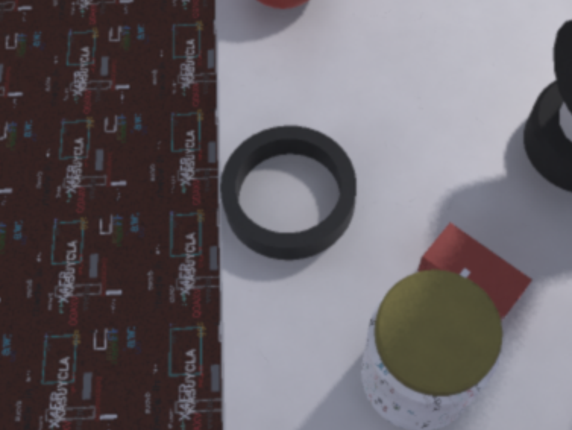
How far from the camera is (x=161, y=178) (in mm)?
1306

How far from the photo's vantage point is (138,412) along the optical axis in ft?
3.76

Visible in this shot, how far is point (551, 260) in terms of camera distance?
559 millimetres

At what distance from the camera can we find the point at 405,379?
0.42 meters

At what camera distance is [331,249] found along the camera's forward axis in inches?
22.42

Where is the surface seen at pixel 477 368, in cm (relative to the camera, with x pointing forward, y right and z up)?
(41.7, 10.1, -8.1)

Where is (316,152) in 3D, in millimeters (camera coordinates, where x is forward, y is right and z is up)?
(589, 23, 47)

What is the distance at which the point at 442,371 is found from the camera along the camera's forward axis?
41.7cm

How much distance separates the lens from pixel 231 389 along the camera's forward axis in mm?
530

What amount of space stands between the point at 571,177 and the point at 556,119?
4.3 cm

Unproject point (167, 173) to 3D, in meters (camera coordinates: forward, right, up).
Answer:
(1.309, -0.197, 0.068)

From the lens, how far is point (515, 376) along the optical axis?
52.6 cm

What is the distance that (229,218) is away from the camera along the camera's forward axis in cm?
55.7
